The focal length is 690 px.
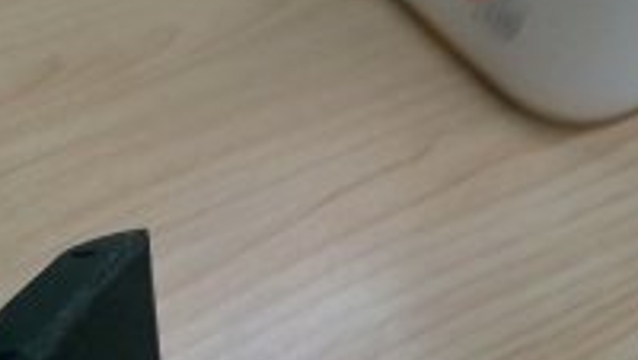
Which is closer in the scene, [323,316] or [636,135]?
[323,316]

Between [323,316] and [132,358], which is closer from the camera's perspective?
[132,358]

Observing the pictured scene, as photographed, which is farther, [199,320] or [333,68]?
[333,68]

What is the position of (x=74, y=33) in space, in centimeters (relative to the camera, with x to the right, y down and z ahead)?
(-8.7, -5.2, 25.5)

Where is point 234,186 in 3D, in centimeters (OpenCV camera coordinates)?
(-2.6, 0.2, 21.4)

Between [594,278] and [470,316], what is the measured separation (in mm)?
41

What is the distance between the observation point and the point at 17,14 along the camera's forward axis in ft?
0.854

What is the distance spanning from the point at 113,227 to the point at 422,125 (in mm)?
106

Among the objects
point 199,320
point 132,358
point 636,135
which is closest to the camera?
point 132,358

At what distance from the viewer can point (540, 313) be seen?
19.1cm

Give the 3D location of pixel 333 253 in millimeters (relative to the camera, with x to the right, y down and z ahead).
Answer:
(4, 22, 201)

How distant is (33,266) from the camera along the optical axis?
19.1cm

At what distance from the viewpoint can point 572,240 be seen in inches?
8.20

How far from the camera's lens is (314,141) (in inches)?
8.98

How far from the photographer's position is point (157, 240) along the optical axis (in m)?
0.200

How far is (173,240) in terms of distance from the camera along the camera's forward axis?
0.200 meters

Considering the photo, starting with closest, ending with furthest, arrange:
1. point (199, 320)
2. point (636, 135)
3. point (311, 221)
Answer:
point (199, 320) < point (311, 221) < point (636, 135)

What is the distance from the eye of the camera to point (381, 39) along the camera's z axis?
0.868 ft

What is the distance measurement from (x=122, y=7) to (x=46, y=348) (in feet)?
0.716

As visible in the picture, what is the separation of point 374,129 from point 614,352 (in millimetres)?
102

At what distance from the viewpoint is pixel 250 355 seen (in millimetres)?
178

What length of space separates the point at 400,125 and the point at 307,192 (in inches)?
1.72

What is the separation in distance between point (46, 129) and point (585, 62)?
16.8cm
